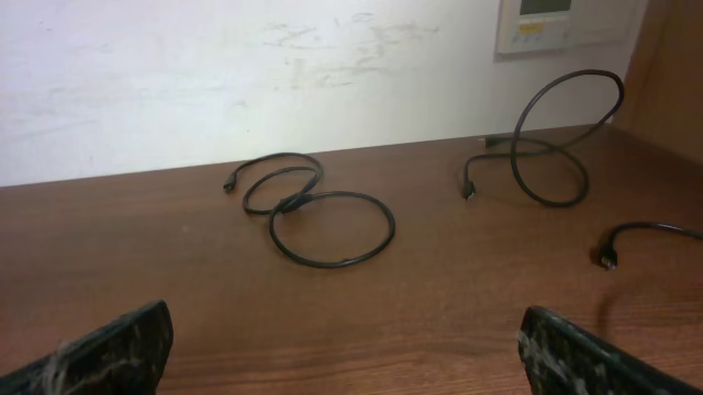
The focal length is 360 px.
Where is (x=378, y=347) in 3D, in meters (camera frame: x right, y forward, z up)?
(0.024, 0.286, -0.122)

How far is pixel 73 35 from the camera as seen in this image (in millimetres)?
498

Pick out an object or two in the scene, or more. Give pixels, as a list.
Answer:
- coiled cable (299,205)
- tall looped cable (546,203)

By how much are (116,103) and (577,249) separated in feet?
2.159

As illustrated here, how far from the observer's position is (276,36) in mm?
530

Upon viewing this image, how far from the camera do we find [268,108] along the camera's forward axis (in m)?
0.581

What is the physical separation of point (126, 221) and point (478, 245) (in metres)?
0.450

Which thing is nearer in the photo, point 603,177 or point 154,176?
point 603,177

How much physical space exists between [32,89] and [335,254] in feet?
1.727

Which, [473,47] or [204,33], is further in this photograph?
[473,47]

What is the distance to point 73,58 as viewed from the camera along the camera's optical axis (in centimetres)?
51.3

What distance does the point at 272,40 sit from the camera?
532mm

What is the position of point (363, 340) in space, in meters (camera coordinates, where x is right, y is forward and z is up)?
(0.012, 0.293, -0.119)

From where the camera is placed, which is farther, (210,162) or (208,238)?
(210,162)

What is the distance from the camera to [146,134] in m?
0.580

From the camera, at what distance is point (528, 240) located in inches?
15.31

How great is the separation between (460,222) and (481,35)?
0.328 meters

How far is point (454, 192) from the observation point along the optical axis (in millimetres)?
486
